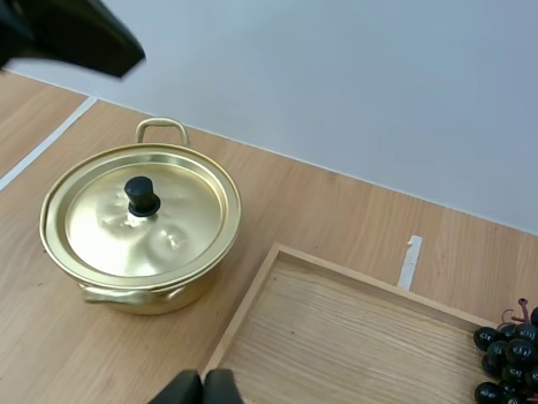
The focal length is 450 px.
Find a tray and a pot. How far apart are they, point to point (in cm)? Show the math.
Tray: pixel (345, 356), depth ≈ 38.4 cm
Pot: pixel (139, 269), depth ≈ 35.1 cm
Offset across the image ≈ 18.3 cm
Depth offset = 38.4 − 35.1 = 3.3 cm
Straight-line distance = √(offset across the image² + depth offset²) = √(18.3² + 3.3²) = 18.6 cm
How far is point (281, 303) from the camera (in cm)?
41.3
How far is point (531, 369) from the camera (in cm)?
31.8
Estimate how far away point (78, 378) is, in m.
0.372
